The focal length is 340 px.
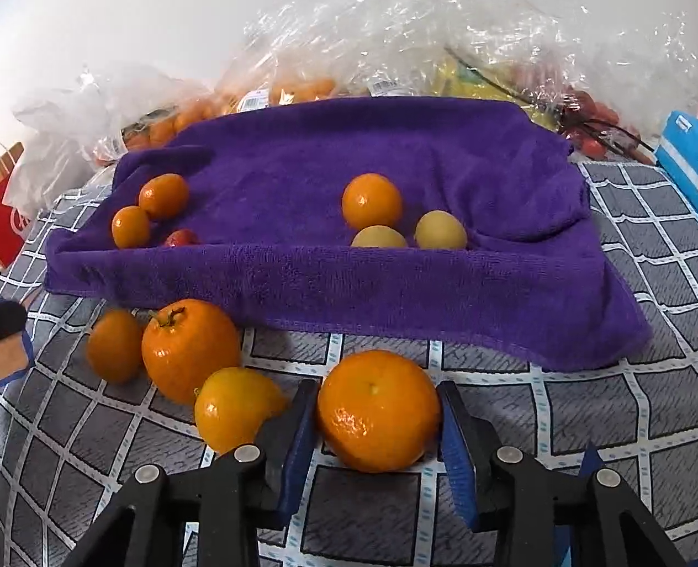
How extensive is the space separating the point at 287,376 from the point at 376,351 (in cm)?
4.5

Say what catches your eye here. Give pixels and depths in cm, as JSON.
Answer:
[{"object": "grey checked mat", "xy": [646, 425], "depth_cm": 8.3}, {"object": "lemon-shaped citrus", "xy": [235, 408], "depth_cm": 10.0}, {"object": "mandarin", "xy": [379, 411], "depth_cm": 9.4}, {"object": "purple towel", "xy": [315, 281], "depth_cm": 13.5}, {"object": "smaller orange", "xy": [114, 345], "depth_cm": 13.3}]

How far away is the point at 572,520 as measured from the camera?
2.10 inches

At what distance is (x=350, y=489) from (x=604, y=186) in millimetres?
256

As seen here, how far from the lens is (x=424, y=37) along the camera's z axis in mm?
280

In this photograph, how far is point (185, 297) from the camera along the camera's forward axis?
15.6 cm

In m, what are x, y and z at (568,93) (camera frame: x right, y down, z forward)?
(0.198, -0.183, 0.232)

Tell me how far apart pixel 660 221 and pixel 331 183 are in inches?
9.40

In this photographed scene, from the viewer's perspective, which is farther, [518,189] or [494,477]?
[518,189]

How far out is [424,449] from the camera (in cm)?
9.6

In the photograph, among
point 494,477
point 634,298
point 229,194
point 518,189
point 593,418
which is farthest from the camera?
point 229,194

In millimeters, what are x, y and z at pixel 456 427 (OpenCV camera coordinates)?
(30, 40, 85)

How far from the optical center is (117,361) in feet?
0.437

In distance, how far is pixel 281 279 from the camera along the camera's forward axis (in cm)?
13.8

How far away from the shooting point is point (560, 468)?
88 mm

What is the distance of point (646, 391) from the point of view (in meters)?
0.092

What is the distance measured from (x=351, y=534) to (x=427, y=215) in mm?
137

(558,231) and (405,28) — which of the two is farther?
(405,28)
